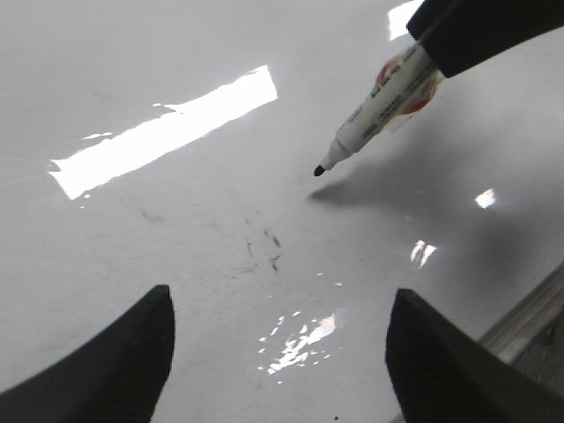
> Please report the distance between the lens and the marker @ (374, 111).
Approximately 20.4 centimeters.
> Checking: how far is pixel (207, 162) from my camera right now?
Approximately 23.6 centimeters.
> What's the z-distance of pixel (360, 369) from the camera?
Approximately 22.1 centimeters.
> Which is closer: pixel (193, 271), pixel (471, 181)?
Pixel (193, 271).
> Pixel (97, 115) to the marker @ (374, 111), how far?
Approximately 14.1 centimeters.
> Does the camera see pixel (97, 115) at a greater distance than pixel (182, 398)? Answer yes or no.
Yes.
